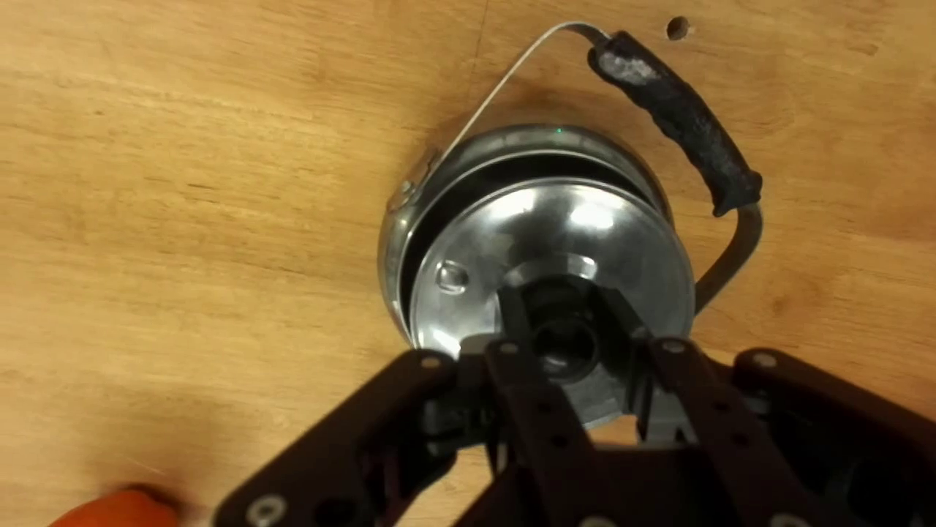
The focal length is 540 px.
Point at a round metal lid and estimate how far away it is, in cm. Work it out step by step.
Pixel: (560, 225)
Edges: (416, 274), (683, 250)
Size in pixels = sqrt((683 - 416)^2 + (274 - 250)^2) = 268 px
Physical size ≈ 8.5 cm
Depth = focal length * physical size / size in pixels = 540 * 8.5 / 268 = 17.1 cm
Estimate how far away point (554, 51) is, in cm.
22.4
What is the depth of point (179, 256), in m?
0.248
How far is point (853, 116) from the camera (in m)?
0.237
